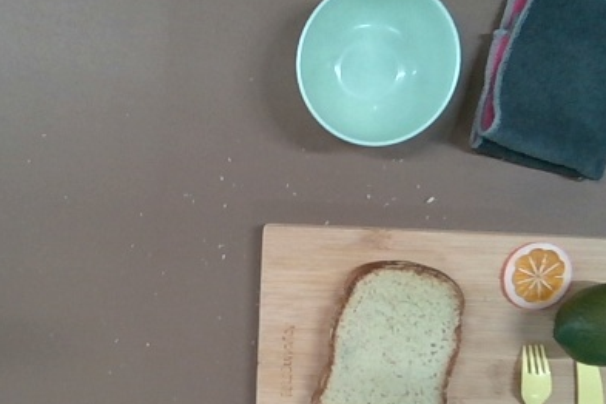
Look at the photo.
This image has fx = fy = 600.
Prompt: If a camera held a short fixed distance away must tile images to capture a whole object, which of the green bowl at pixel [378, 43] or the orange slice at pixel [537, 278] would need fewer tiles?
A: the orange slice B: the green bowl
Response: A

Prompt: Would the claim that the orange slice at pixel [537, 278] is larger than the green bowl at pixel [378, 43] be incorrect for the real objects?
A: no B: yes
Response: B

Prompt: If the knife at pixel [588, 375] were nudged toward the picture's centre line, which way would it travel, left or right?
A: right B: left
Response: B

